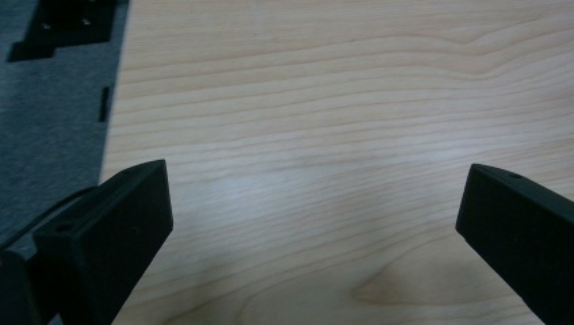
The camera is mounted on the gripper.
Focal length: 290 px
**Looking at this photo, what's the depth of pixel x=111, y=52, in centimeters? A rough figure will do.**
122 cm

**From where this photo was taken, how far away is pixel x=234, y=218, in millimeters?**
123 mm

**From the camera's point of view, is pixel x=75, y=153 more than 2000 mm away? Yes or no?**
No

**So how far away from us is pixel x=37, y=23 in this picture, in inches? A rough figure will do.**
52 in

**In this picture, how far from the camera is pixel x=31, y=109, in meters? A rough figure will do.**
1.08 m

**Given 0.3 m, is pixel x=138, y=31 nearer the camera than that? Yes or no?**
Yes

